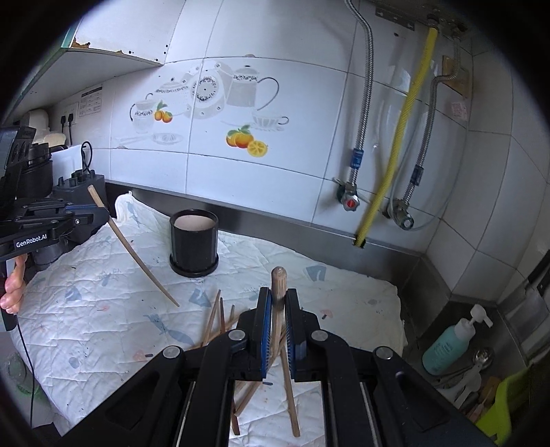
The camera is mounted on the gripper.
How much farther off is the point at 103,160 than the black cup at 194,243 (meters)?
0.119

What is the true 3D distance from the point at 103,160 to the black cup at 194,243 (meters)?
0.527

What's the distance to the point at 210,101 from the camera position (meters)?
0.396

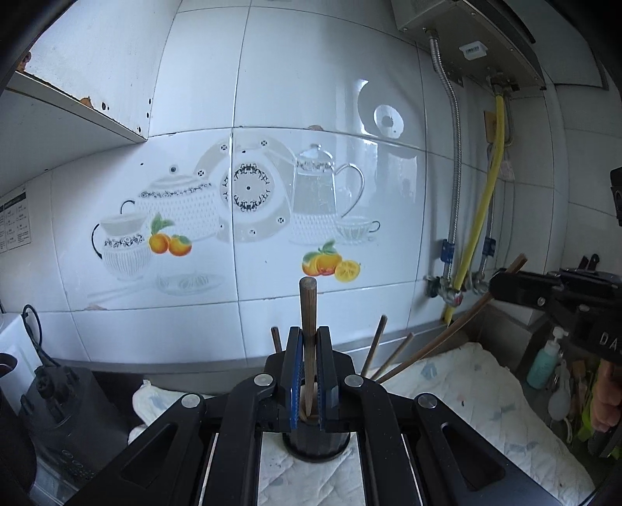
How much farther off is the quilted white cloth at 478,393 than the black holder at 316,444 (meters)?
0.099

What is the true 3D distance from the point at 128,383 to the black holder at 316,444 (meters)?
0.331

What's the distance to the wooden chopstick at 308,308 from the camera position (meters)?
0.107

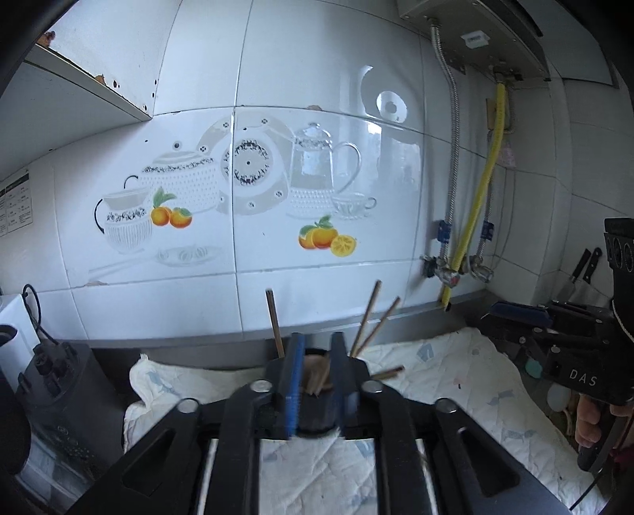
How much farther off is the yellow hose at 481,196 than the cup at 317,420 (meters)?
0.071

What is the true 3D distance from the yellow hose at 481,196 to the point at 476,113 (meters)?
0.227

What's the distance to the point at 475,111 from the camera position (meters)?
0.379

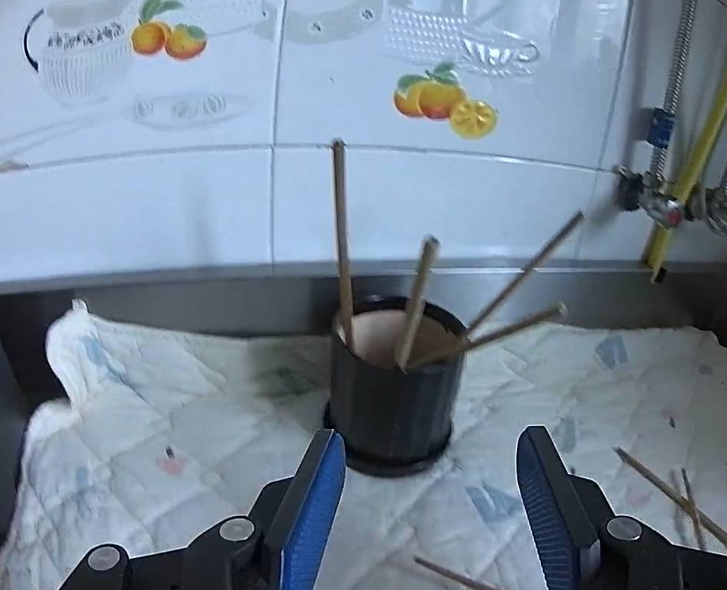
What is the true 3D distance from the quilted cloth at 186,458 to the black utensil holder at 394,397 (meters)?
0.186

What's the distance to the quilted cloth at 186,458 from the camera position (meters)?
0.357

